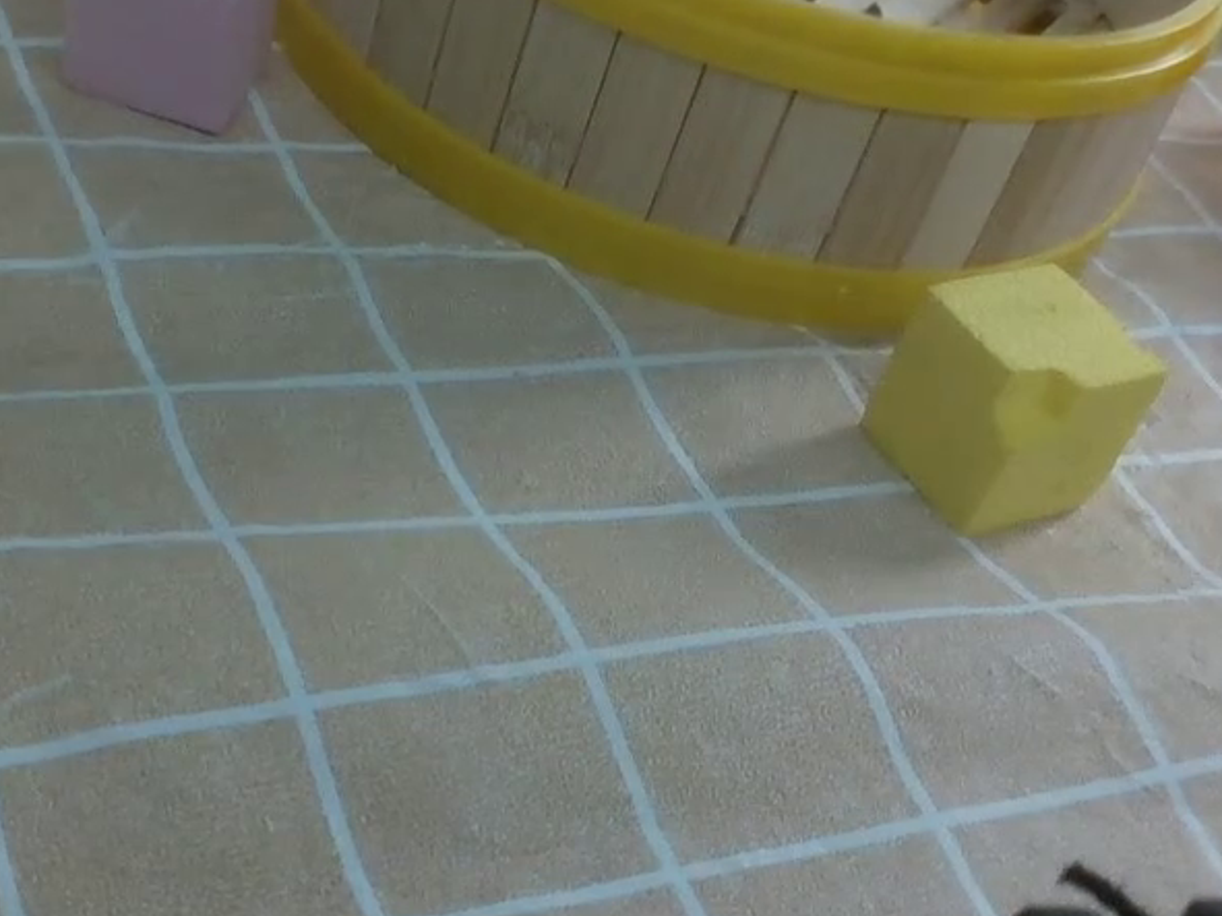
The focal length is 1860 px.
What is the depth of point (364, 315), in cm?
34.8
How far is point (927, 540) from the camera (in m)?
0.340
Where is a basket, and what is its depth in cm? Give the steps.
Location: (846, 133)
Edges: (296, 72), (1194, 72)
Apparent size = 1194 - 296 = 898 px
Actual size ≈ 18.4 cm
Distance from the camera = focal length * actual size / apparent size = 1860 * 18.4 / 898 = 38.1 cm
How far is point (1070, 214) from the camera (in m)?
0.389
